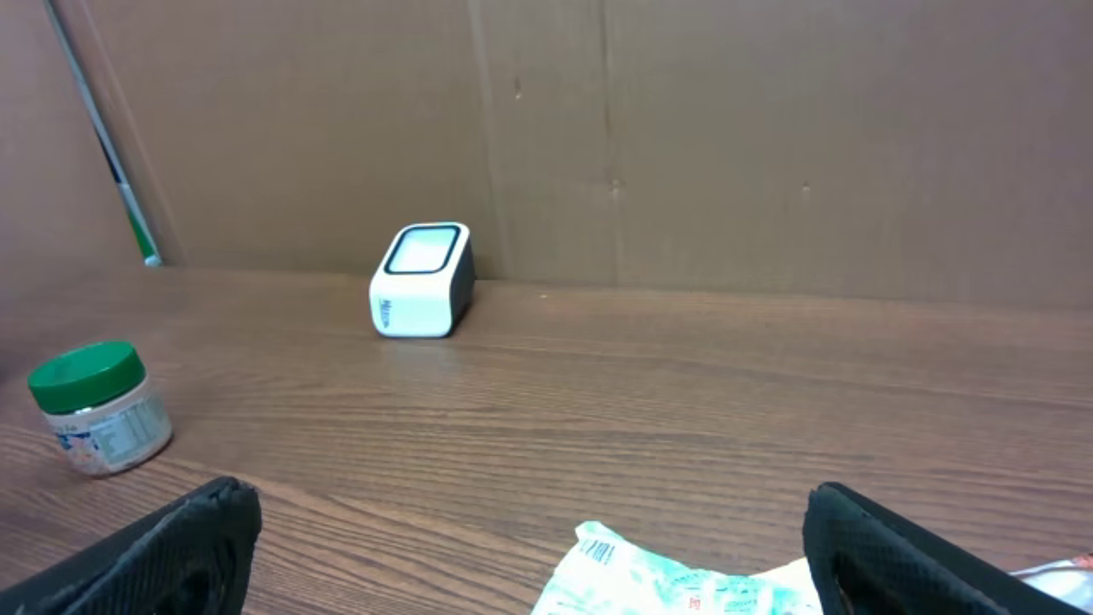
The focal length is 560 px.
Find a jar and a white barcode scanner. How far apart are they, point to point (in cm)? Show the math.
Jar: pixel (93, 392), depth ≈ 39.4 cm
White barcode scanner: pixel (422, 281), depth ≈ 56.2 cm
Difference across the image ≈ 21.9 cm
Depth difference = 56.2 - 39.4 = 16.8 cm
Distance = √(difference across the image² + depth difference²) = √(21.9² + 16.8²) = 27.6 cm
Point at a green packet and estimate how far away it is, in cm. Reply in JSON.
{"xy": [612, 579], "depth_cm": 26.9}
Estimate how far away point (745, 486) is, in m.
0.349
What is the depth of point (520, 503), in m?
0.354
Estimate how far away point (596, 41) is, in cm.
55.5
